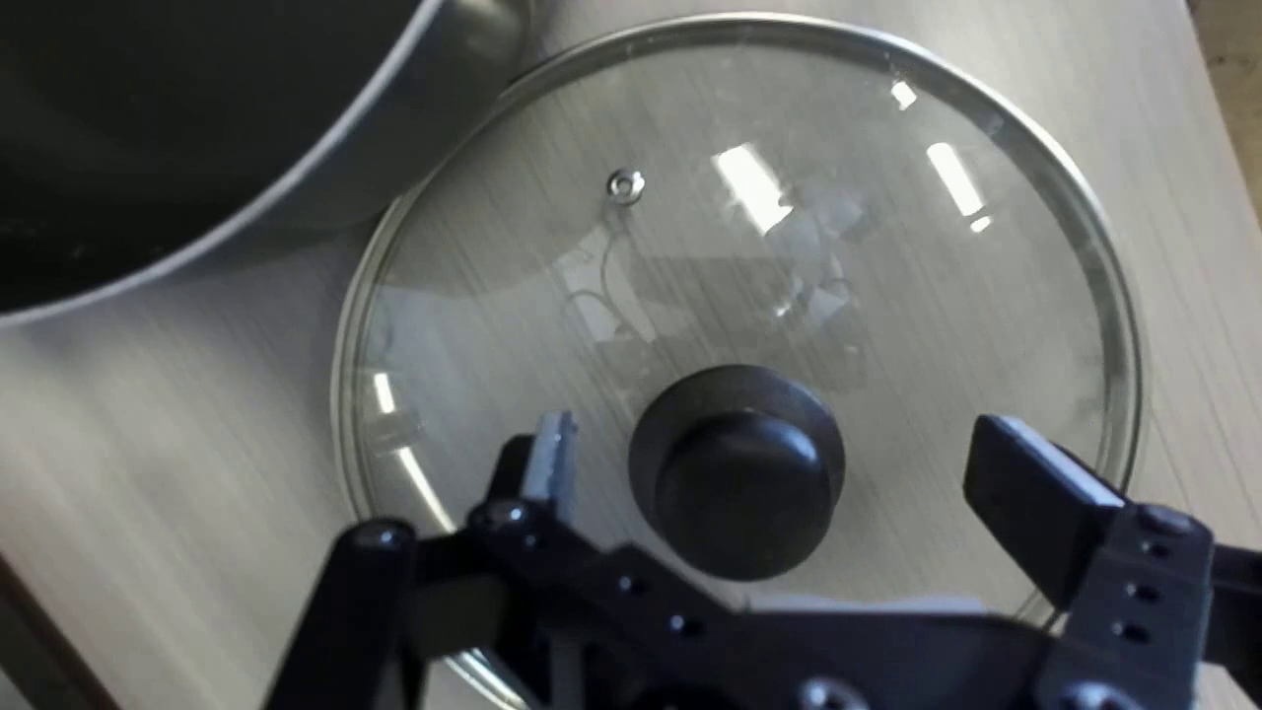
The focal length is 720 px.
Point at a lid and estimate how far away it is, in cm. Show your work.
Location: (742, 193)
Edges: (385, 219), (1138, 394)
Size in the image = sqrt((1138 - 385)^2 + (394 - 219)^2) = 773 px
Real size ≈ 24.1 cm
Depth = focal length * real size / size in the image = 720 * 24.1 / 773 = 22.4 cm
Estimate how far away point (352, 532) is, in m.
0.106
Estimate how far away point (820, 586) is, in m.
0.248
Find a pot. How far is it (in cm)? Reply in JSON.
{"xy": [212, 119], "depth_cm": 22.4}
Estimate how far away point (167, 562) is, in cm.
25.5
